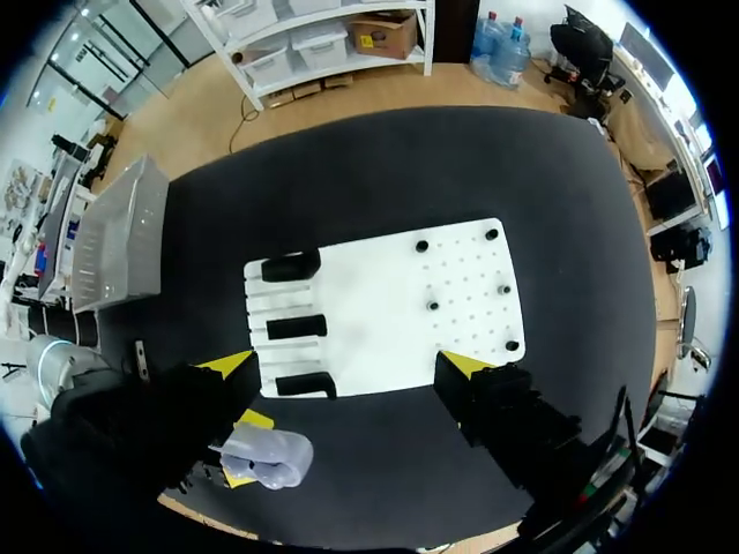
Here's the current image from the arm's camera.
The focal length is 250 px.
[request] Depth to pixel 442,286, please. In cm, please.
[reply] 23.1
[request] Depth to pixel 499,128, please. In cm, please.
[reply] 25.5
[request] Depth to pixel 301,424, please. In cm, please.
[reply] 23.0
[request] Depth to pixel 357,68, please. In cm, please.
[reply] 110.2
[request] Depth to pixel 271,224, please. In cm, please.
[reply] 27.8
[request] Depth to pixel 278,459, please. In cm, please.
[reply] 7.7
